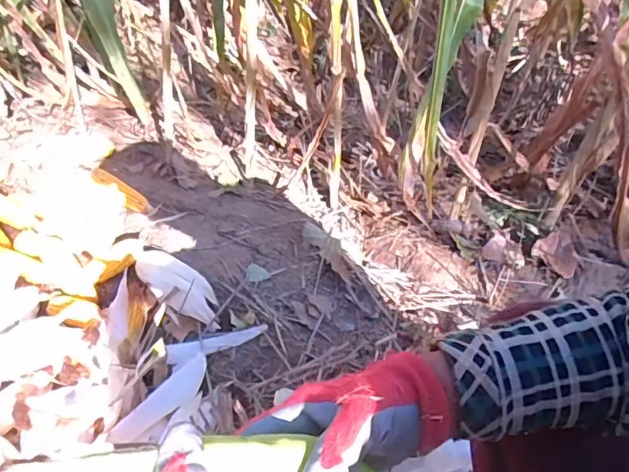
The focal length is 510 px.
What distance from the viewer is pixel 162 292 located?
907mm

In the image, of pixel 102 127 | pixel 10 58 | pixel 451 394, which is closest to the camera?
pixel 451 394

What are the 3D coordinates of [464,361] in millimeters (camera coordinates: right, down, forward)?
(105, 88, 359)

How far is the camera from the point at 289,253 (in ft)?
3.516

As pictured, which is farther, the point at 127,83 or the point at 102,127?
the point at 102,127

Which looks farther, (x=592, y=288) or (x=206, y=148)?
(x=206, y=148)

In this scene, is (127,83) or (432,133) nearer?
(432,133)

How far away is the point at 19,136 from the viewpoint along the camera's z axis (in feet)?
4.704

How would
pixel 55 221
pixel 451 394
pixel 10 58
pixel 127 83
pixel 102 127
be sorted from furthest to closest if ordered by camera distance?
pixel 10 58 → pixel 102 127 → pixel 127 83 → pixel 55 221 → pixel 451 394

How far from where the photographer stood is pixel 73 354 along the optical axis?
2.738ft

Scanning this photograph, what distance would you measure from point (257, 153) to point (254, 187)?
88mm

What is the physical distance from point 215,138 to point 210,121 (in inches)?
3.81

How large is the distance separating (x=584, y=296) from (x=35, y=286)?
1.053 meters

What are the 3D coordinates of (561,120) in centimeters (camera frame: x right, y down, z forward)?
(48.3, -22.5, 100.3)

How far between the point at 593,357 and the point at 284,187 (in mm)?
944

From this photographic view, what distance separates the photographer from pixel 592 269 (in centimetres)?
102.5

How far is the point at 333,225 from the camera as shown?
46.05 inches

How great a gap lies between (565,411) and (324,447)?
0.634 ft

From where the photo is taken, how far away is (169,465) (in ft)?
0.824

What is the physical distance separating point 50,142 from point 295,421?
1.281 metres

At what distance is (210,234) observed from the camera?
108.8 centimetres

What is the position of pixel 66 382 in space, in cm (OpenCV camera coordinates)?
(-37.8, 22.4, 78.4)

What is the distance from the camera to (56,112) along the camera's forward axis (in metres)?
1.532
